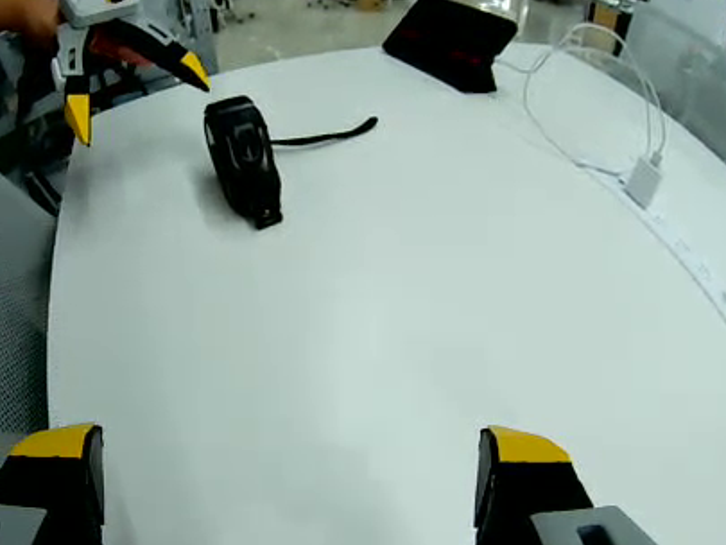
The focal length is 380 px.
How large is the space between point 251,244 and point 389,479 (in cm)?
19.6

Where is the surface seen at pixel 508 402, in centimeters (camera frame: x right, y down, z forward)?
(9.3, 8.1, 21.7)

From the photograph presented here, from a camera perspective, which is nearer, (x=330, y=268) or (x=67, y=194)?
(x=330, y=268)

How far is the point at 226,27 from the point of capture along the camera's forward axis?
3.144m

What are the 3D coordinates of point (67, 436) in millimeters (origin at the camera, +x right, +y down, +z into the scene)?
(-82, 51, 77)

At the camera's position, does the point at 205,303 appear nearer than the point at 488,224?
Yes

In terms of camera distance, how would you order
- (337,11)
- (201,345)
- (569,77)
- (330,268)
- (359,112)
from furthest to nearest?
(337,11) > (569,77) > (359,112) > (330,268) > (201,345)

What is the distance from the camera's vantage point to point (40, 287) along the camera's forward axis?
246 millimetres

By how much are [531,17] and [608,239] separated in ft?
15.876

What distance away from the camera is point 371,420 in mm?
205

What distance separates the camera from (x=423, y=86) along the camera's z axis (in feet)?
1.659

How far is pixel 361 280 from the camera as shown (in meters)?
0.269

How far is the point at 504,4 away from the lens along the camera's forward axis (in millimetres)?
3778

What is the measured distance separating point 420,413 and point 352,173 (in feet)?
0.755

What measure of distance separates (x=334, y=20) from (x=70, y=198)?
12.613 ft

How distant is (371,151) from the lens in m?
0.378

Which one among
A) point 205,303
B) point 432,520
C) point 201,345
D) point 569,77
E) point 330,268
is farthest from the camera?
point 569,77

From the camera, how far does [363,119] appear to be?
425 mm

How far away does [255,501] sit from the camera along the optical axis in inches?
6.60

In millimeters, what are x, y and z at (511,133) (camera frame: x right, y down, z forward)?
(196, -169, 434)

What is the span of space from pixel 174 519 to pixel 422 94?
1.776 feet

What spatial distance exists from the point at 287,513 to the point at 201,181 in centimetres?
29.5

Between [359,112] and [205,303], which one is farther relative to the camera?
[359,112]
